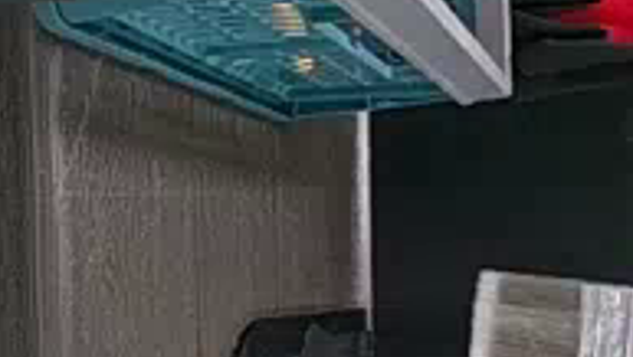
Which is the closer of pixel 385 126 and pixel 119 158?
pixel 119 158

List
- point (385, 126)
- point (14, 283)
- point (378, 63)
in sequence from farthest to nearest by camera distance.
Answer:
point (385, 126)
point (378, 63)
point (14, 283)

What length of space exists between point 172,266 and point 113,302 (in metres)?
0.043

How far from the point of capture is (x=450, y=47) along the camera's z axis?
1.043 ft

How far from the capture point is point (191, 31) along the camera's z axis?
0.345 metres

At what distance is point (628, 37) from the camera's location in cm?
38.9

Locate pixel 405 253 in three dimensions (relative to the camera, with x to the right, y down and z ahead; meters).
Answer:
(0.068, 0.057, 0.533)

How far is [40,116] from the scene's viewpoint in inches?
12.24

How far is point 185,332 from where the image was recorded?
375mm

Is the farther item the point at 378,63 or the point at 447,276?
the point at 447,276

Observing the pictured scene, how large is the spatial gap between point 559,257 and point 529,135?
0.089 m

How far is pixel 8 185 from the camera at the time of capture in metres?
0.307

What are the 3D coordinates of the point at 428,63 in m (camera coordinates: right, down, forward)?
(0.053, -0.053, 0.334)

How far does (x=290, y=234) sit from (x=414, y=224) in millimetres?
106

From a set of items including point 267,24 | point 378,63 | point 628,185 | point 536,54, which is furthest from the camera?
point 628,185

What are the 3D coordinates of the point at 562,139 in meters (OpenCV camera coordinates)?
(0.171, -0.028, 0.483)

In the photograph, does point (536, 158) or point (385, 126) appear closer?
point (536, 158)

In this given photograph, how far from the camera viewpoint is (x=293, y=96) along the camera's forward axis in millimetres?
462

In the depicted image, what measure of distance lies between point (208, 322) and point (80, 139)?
0.399 ft

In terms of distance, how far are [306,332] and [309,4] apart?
0.236 m

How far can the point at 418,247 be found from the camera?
529mm

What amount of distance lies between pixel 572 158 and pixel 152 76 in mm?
278

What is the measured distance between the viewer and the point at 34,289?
0.979 ft
